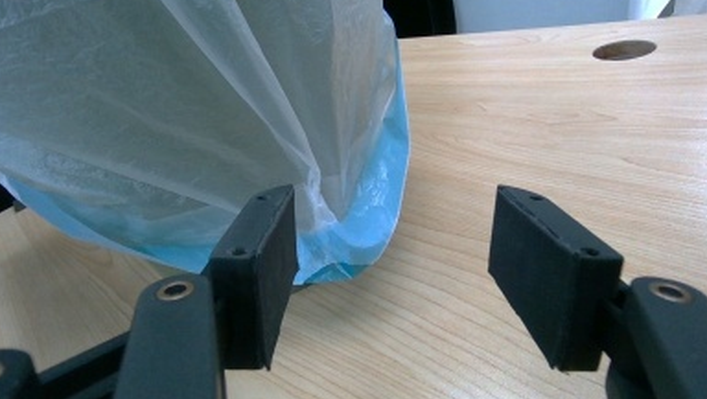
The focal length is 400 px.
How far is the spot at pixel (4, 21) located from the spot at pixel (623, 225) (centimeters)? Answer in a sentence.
Measured point to point, the spot at pixel (4, 21) and the spot at pixel (623, 225) are 26.8 cm apart.
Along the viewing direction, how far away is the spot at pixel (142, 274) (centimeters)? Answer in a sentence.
The depth of the spot at pixel (142, 274) is 29.3 cm.
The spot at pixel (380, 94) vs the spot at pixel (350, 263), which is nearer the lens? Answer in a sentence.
From the camera's viewpoint, the closer of the spot at pixel (380, 94) and the spot at pixel (350, 263) is the spot at pixel (350, 263).
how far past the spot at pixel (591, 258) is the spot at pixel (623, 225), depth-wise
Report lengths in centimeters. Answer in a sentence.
Along the viewing axis, the spot at pixel (623, 225) lies beyond the spot at pixel (591, 258) by 13.1 cm.
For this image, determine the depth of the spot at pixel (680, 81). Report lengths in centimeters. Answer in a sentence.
Measured from the camera, the spot at pixel (680, 81) is 29.2 cm away.
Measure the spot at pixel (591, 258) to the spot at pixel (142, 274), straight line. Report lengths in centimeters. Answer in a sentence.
Between the spot at pixel (591, 258) and the spot at pixel (142, 274), the distance is 30.0 cm.
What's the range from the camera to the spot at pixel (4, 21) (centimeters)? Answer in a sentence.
From where the picture was taken, the spot at pixel (4, 21) is about 12.7 cm away.
